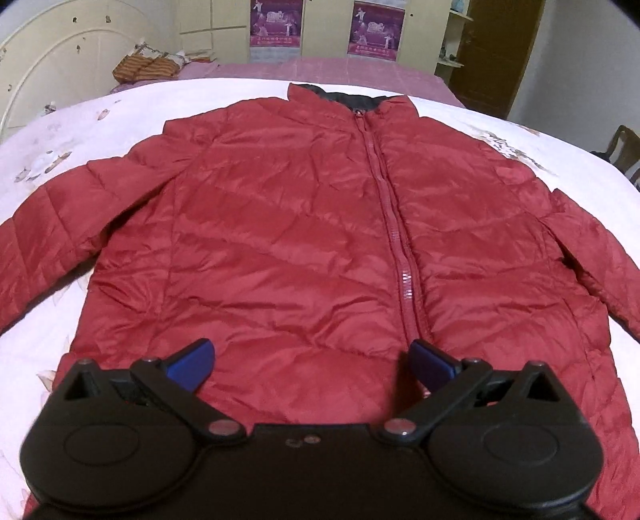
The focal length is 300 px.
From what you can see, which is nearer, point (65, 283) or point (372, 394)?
point (372, 394)

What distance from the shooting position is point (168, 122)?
0.305 m

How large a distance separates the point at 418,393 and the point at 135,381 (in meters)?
0.135

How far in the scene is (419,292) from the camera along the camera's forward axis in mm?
194

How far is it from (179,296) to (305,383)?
0.096 metres

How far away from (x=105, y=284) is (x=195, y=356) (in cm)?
11.4

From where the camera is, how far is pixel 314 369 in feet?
0.492

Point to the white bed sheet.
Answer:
(60, 160)

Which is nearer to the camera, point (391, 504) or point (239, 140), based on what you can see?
point (391, 504)

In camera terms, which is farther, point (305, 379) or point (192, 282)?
point (192, 282)

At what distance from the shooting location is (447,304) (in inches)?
7.10

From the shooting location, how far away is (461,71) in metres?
2.068

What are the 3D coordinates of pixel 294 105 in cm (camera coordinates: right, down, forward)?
(-2.6, -21.2, 34.0)

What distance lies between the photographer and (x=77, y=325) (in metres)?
0.151

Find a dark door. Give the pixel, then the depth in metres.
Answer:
(496,52), 1.837 metres

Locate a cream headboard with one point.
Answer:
[48, 72]

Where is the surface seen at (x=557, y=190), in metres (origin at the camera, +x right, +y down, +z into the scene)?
(0.367, -0.122, 0.328)

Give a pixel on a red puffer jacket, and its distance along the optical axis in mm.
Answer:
(300,240), 206 mm

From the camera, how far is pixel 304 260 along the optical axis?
19.5 cm

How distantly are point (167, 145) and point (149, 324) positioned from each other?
0.212 meters

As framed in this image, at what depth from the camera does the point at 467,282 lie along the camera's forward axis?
0.635ft
